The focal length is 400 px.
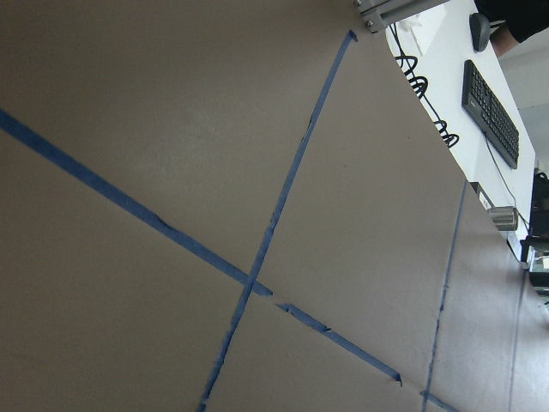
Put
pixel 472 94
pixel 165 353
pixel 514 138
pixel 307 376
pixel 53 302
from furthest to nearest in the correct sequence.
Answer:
pixel 514 138, pixel 472 94, pixel 307 376, pixel 165 353, pixel 53 302

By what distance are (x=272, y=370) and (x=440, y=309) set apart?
0.380 metres

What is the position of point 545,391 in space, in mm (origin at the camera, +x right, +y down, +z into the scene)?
(730, 494, 1065)

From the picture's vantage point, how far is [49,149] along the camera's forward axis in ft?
0.841

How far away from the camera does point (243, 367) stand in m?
0.356

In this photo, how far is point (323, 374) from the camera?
433 millimetres

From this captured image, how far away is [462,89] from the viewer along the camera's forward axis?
1005 millimetres

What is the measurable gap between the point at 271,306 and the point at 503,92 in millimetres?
1228

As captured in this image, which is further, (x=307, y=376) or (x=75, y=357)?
(x=307, y=376)

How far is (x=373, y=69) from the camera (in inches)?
21.38

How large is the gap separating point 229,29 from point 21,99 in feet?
0.633

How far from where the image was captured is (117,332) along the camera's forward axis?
0.281 meters

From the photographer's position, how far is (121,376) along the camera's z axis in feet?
0.920

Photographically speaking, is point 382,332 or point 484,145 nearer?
point 382,332

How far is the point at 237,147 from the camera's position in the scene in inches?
14.44

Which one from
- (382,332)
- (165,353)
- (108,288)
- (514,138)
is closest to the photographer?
(108,288)

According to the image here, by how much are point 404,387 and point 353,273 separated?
0.199 m

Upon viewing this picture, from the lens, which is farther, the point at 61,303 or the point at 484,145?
the point at 484,145

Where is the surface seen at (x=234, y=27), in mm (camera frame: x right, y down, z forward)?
(-38, -169, 373)

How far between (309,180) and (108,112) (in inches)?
8.67

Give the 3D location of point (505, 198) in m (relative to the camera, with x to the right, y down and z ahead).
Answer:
(0.692, -0.029, 1.195)

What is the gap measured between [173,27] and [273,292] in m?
0.251

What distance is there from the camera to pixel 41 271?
0.821ft
